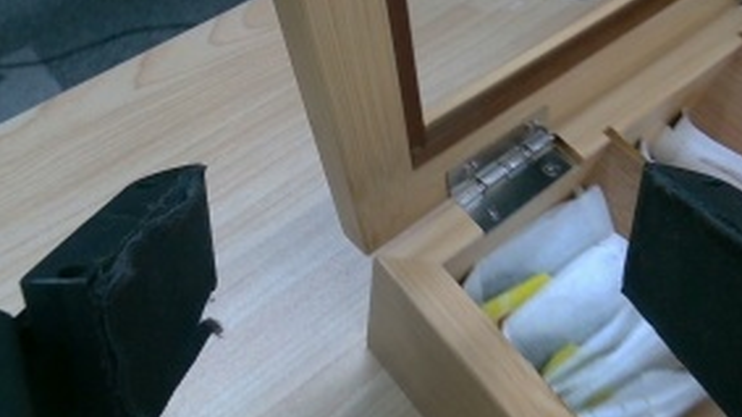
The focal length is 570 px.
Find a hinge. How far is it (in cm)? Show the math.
Pixel: (507, 174)
Opposite edges: (491, 148), (526, 204)
Apparent size = √((526 - 491)² + (204 - 148)²) = 66 px
True size ≈ 1.8 cm
Depth = focal length · true size / apparent size = 570 · 1.8 / 66 = 15.5 cm
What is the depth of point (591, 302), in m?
0.169
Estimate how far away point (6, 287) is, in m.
0.211
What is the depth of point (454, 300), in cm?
13.8
